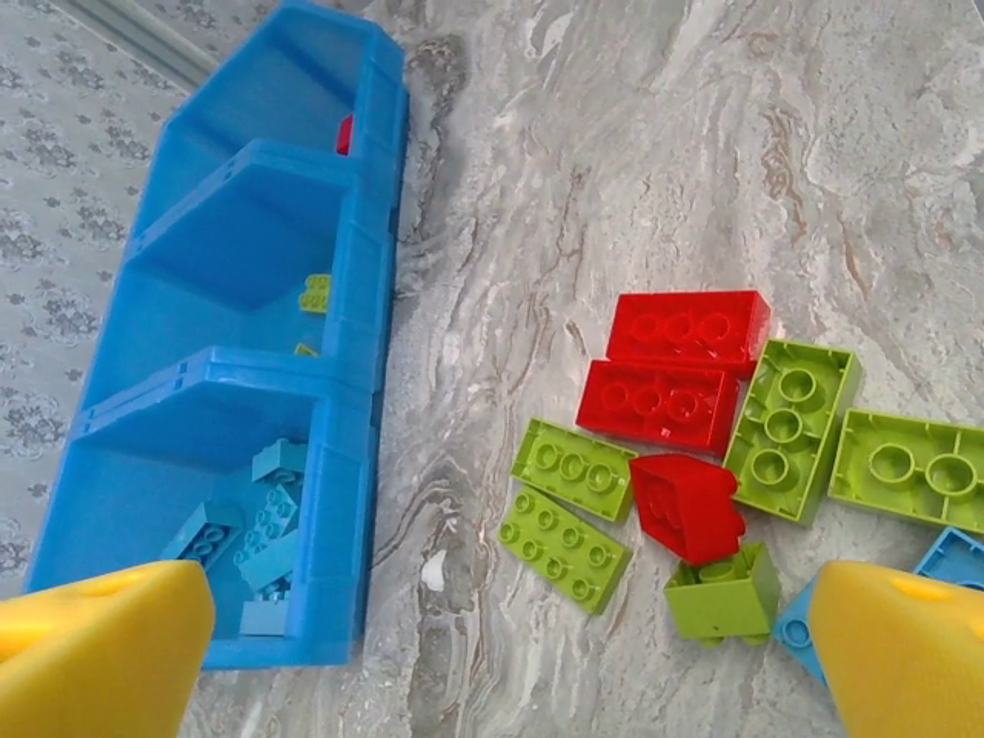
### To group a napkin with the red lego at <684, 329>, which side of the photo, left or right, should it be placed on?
Right

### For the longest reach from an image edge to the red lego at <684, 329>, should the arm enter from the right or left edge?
Left

